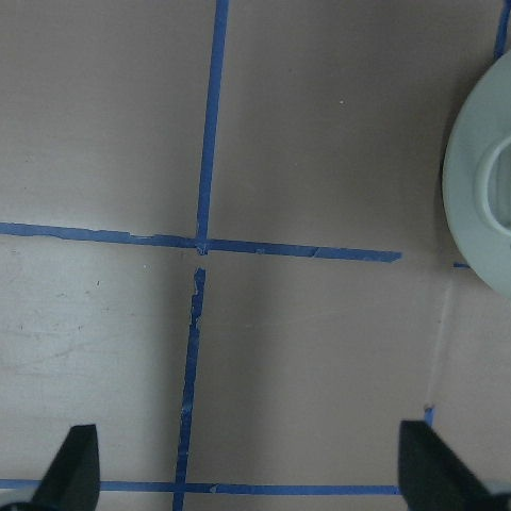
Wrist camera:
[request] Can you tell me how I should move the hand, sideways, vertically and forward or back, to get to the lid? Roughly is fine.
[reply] 183 millimetres to the right, 90 millimetres up and 190 millimetres forward, relative to the hand.
